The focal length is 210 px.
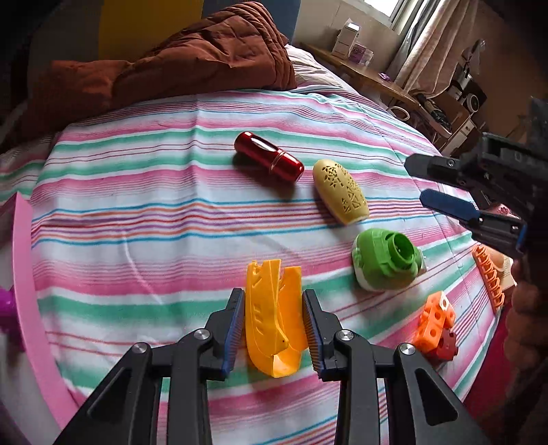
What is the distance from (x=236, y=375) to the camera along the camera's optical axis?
10.8 cm

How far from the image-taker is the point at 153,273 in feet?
0.408

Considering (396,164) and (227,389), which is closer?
(227,389)

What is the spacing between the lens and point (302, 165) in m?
0.185

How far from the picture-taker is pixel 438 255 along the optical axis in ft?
0.704

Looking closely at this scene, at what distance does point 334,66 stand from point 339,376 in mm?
996

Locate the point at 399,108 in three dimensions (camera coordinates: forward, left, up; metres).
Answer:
(0.667, -0.562, 0.581)

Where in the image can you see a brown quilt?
(178, 65)

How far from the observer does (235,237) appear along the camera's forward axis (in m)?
0.156

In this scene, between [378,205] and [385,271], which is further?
[378,205]

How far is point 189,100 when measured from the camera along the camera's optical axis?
0.230 metres

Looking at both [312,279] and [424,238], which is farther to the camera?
[424,238]

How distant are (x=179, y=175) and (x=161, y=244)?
0.225 ft

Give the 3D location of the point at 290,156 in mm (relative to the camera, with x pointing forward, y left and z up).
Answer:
(183, -17, 76)

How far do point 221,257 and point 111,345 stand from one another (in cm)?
10.0

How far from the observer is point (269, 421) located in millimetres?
96

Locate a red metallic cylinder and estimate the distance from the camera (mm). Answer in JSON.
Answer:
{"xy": [269, 162], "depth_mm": 181}

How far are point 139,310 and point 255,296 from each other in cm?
7.8

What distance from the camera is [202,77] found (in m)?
0.223
